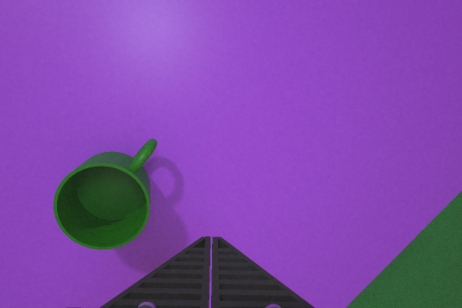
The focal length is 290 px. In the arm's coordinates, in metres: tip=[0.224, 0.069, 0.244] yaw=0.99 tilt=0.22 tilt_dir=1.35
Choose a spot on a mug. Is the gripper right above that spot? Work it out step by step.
Mug: at (105, 199)
Spot straight below the gripper: (174, 162)
Gap right in the picture ≈ -0.084 m
Gap up in the picture ≈ -0.045 m
Picture right, in the arm's axes = (cos(yaw), sin(yaw)) = (cos(0.99), sin(0.99)) = (0.549, 0.836)
Picture up, in the arm's axes = (-sin(yaw), cos(yaw)) = (-0.836, 0.549)
Move = gap right · picture right + gap up · picture up = -0.084 · (0.549, 0.836) + (-0.045) · (-0.836, 0.549) = (-0.008, -0.095) m
Target = tip + move = (0.224, 0.069) + (-0.008, -0.095) = (0.216, -0.026) m
Distance to move = √((-0.008)² + (-0.095)²) = 0.095 m
Lined up (within 0.02 m)? 0.095 ≥ 0.02, so no
